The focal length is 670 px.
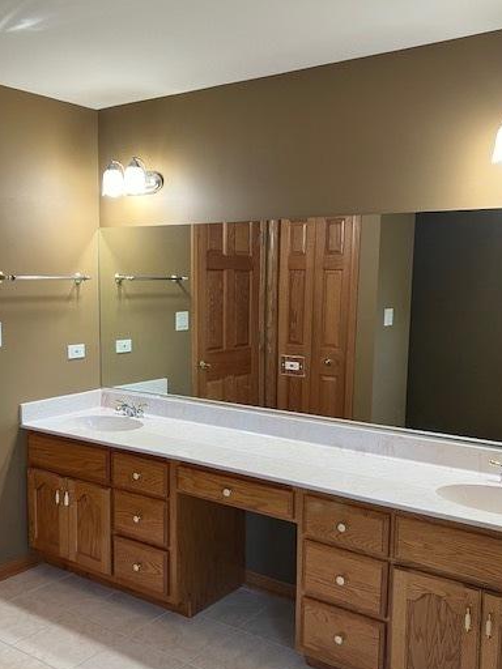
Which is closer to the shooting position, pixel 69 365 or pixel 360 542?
pixel 360 542

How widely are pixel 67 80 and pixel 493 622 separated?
109 inches

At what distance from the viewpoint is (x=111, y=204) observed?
3.62 metres

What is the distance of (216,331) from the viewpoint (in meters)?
3.25

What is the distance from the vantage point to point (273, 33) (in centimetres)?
248

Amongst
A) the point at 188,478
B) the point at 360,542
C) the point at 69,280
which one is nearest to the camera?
the point at 360,542

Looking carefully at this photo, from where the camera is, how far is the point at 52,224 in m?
3.41

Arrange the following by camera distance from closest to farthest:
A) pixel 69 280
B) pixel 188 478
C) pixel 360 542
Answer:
pixel 360 542 → pixel 188 478 → pixel 69 280

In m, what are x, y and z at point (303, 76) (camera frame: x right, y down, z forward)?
(0.23, -1.11, 2.91)

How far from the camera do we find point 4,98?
10.3 feet

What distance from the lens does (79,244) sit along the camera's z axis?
11.7ft

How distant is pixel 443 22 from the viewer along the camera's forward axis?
7.85ft

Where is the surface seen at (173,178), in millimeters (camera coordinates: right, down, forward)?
(-393, -787, 3364)

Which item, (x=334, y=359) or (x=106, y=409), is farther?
(x=106, y=409)

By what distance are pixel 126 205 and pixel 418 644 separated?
99.0 inches

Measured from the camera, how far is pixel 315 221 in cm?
292

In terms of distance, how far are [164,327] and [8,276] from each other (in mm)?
811

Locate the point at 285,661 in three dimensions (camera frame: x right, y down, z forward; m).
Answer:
(0.14, 1.31, 2.63)

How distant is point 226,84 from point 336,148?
2.17 feet

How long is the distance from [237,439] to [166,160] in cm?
145

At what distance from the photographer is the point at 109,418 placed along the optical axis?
136 inches

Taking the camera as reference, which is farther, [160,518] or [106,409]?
[106,409]

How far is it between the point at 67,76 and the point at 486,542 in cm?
255
